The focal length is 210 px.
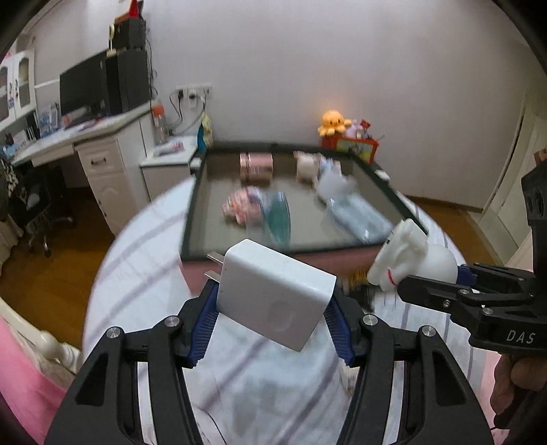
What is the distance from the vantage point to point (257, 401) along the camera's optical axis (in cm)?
12.6

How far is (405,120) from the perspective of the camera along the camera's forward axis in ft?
3.998

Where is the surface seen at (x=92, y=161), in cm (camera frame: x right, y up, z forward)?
(-90.5, 33.0, 76.2)

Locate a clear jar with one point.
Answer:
(274,217)

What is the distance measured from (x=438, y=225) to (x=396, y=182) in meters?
0.610

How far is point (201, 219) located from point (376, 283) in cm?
21.8

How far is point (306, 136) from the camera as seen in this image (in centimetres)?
132.9

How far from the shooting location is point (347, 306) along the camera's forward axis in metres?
0.086

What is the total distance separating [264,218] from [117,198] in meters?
1.101

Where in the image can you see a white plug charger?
(274,294)

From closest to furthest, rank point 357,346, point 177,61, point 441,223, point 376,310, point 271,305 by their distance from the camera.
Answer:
1. point 357,346
2. point 271,305
3. point 376,310
4. point 177,61
5. point 441,223

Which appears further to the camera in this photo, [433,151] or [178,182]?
[433,151]

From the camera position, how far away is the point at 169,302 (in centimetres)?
18.6

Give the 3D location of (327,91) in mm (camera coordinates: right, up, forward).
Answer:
(376, 858, 1120)

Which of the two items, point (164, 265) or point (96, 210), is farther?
point (96, 210)

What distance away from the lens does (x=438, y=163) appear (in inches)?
57.20

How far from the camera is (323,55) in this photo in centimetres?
95.0

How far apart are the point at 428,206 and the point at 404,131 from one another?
3.056 feet

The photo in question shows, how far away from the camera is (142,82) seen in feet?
2.809
